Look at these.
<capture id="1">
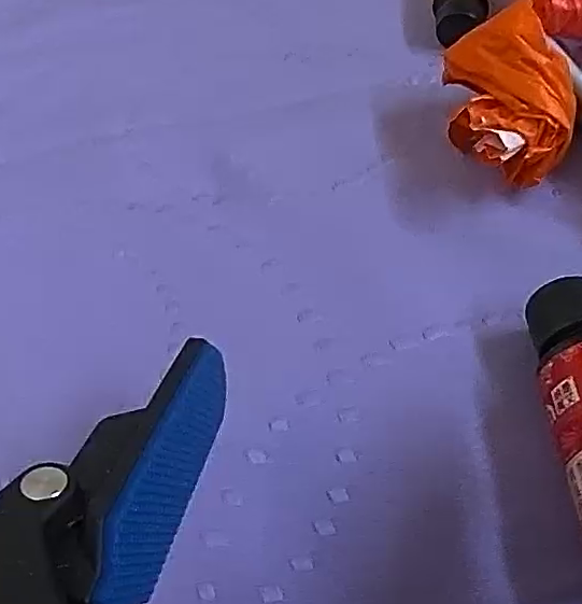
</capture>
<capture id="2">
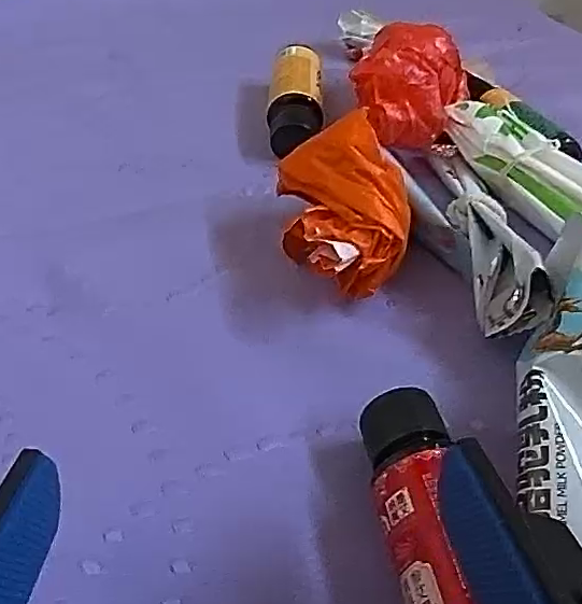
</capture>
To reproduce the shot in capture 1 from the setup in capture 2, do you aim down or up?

Down

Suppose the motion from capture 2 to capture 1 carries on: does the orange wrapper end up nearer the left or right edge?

Right

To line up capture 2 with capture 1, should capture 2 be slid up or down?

Up

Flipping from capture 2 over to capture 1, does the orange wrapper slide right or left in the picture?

Right

